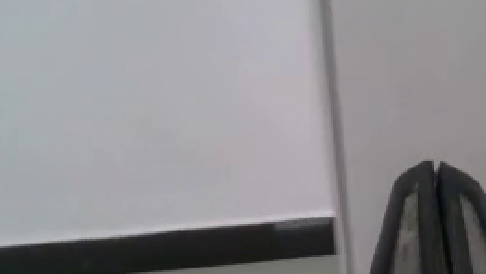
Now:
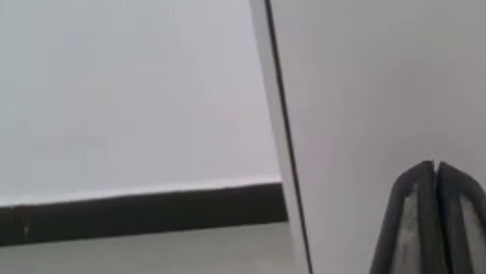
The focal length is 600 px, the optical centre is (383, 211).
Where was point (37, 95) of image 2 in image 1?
[110, 139]
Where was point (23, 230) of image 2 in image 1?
[84, 263]
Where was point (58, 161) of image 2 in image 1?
[121, 199]
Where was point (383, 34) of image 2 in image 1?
[413, 60]
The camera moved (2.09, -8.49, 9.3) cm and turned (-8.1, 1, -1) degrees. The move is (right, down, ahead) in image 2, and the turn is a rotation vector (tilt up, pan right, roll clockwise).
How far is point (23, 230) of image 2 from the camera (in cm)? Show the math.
Match in image 1: (84, 263)
Lens distortion: small
Corrected for the turn = (84, 263) rotated by (8.1, -1, 1) degrees = (71, 173)
Parallax in y = 173 - 230 = -57 px
Pixels from centre = 173 - 211 = -38 px
Depth = (focal length · move down - pixels from centre · move ahead) / parallax = (600 · (-8.49) - (-38) · 9.3) / (-57) = (-5094 - (-353.4)) / (-57) = -4740.6 / (-57) = 83.2 cm
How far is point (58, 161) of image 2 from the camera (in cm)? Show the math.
Match in image 1: (121, 199)
Lens distortion: small
Corrected for the turn = (121, 199) rotated by (8.1, -1, 1) degrees = (106, 108)
Parallax in y = 108 - 161 = -53 px
Pixels from centre = 108 - 211 = -103 px
Depth = (focal length · move down - pixels from centre · move ahead) / parallax = (600 · (-8.49) - (-103) · 9.3) / (-53) = (-5094 - (-957.9)) / (-53) = -4136.1 / (-53) = 78.0 cm
